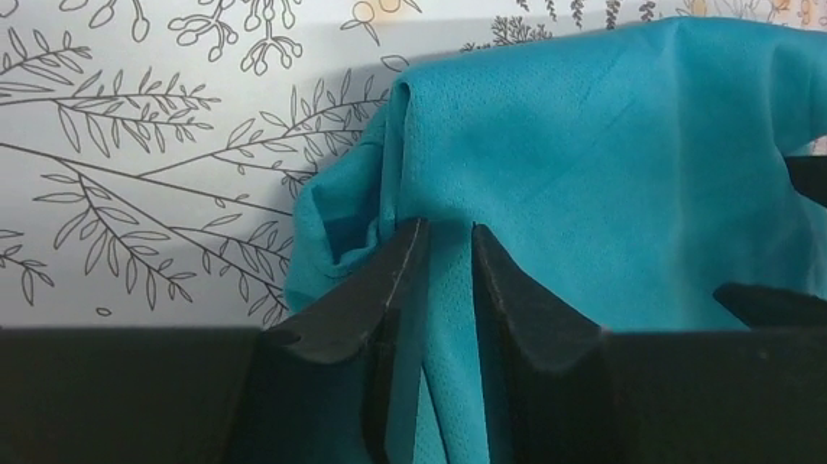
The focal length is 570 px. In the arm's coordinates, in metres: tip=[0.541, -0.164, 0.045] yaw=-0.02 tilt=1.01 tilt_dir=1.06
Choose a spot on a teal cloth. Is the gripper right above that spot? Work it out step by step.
Teal cloth: pixel (618, 155)
Where the gripper would land: (436, 233)
Gap right in the picture ≈ 0.077 m
Gap up in the picture ≈ 0.021 m
Picture right, in the arm's axes = (cos(yaw), sin(yaw)) = (cos(-0.02), sin(-0.02)) = (1.000, -0.020)
Picture up, in the arm's axes = (-sin(yaw), cos(yaw)) = (0.020, 1.000)
Move = gap right × picture right + gap up × picture up = 0.077 × (1.000, -0.020) + 0.021 × (0.020, 1.000) = (0.077, 0.019) m
Target = tip + move = (0.541, -0.164) + (0.077, 0.019) = (0.618, -0.145) m
Distance to move = √(0.077² + 0.019²) = 0.079 m
Lined up (within 0.02 m)? 0.079 ≥ 0.02, so no
